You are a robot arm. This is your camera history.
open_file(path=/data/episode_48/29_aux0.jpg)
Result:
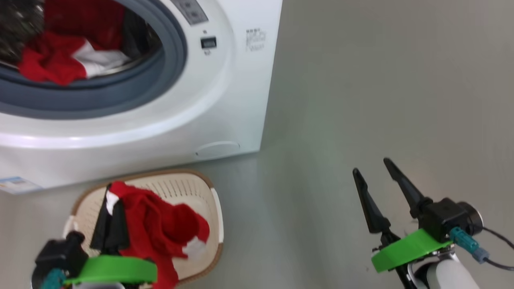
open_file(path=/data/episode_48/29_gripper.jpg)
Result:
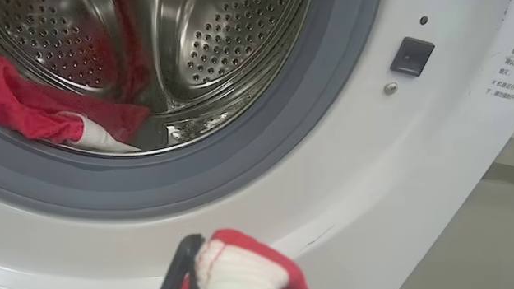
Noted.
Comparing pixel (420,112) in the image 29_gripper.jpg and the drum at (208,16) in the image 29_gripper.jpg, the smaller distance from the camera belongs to pixel (420,112) in the image 29_gripper.jpg.
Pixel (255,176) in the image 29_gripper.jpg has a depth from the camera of 29 cm.
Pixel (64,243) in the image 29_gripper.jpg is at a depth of 29 cm.
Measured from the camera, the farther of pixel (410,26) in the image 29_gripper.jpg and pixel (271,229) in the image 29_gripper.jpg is pixel (271,229) in the image 29_gripper.jpg.
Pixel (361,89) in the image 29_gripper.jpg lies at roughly 27 cm from the camera.
